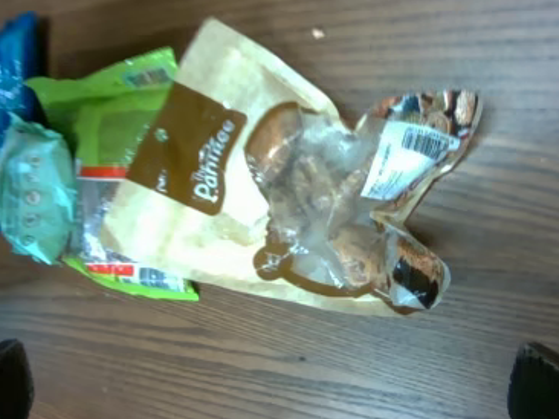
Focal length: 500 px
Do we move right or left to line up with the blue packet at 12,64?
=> left
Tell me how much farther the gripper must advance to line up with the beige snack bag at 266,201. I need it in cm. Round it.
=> ~19 cm
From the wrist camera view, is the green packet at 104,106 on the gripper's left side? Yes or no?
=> yes
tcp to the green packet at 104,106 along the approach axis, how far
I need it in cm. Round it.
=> ~28 cm
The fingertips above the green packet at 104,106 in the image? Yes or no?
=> no
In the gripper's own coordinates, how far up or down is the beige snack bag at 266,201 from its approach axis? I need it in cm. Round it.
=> down by 6 cm
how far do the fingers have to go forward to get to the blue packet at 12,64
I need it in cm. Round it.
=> ~33 cm
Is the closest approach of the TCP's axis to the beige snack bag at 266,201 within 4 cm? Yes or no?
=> no
